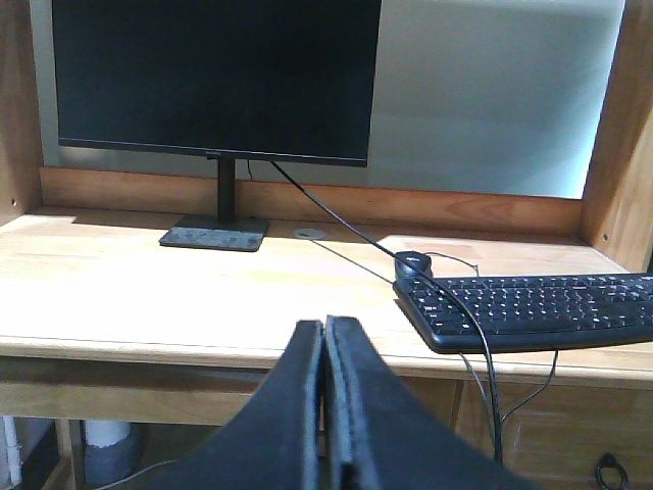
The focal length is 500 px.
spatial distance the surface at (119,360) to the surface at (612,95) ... 96.0 centimetres
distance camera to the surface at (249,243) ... 89.3 centimetres
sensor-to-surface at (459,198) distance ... 106.7 centimetres
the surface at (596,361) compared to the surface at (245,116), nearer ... the surface at (596,361)
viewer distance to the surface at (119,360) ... 58.1 centimetres
